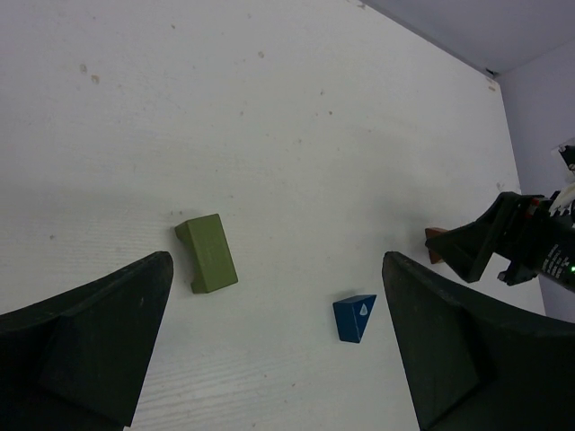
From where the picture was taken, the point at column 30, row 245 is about 0.24 meters away.
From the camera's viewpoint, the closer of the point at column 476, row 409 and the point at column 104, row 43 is the point at column 476, row 409.
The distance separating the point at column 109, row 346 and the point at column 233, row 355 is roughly 0.22 meters.
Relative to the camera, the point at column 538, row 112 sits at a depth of 0.74 meters.
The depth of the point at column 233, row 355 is 0.30 meters.
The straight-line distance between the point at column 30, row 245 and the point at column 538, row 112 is 0.90 meters.
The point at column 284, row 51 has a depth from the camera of 0.41 meters.
